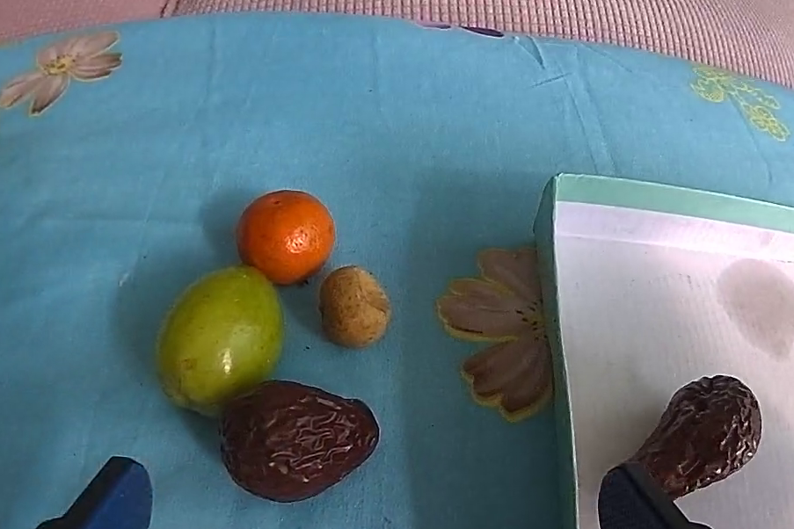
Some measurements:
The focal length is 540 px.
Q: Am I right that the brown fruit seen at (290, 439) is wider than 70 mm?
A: no
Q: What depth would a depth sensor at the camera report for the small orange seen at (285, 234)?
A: 181 mm
